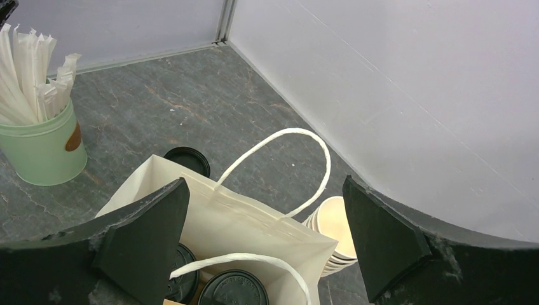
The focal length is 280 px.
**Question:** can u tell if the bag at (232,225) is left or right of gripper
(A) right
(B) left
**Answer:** B

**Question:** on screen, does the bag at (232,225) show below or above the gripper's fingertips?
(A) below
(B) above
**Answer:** A

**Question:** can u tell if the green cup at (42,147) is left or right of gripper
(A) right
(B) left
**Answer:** B

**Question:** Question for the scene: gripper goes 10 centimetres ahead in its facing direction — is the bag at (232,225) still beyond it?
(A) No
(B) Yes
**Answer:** A

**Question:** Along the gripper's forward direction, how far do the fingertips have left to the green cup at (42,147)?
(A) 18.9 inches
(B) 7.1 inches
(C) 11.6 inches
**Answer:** B

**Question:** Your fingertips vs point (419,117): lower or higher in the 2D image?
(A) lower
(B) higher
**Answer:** A

